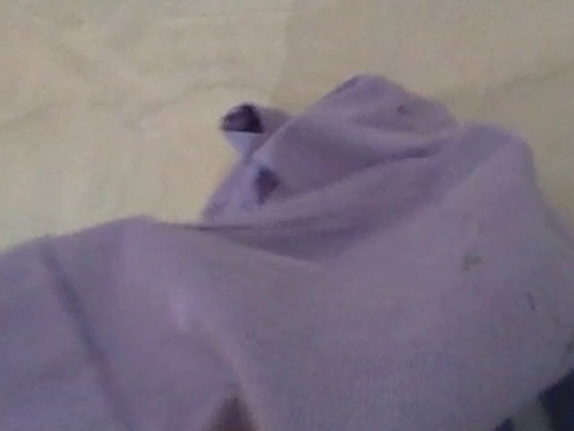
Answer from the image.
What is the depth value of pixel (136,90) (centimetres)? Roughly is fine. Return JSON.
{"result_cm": 46}
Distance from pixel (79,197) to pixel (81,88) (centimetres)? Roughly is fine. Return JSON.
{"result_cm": 8}
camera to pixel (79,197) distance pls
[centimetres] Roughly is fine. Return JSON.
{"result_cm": 46}
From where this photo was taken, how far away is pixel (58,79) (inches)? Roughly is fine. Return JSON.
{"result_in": 20}
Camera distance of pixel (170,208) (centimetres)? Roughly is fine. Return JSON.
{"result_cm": 41}
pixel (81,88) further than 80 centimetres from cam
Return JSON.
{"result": false}
